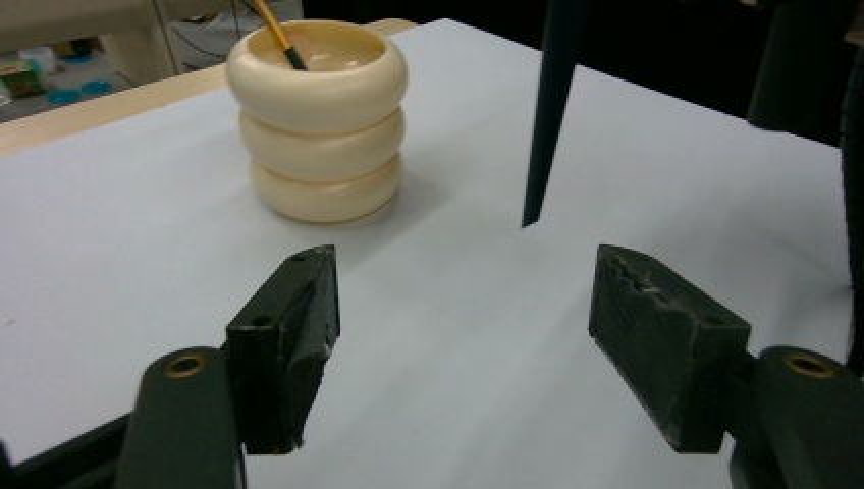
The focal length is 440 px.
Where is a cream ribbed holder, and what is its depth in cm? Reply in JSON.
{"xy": [322, 117], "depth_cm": 23.0}
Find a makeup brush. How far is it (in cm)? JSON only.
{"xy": [272, 25], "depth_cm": 26.0}
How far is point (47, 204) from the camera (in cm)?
28.3
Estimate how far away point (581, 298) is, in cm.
26.4
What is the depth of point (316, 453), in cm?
18.8
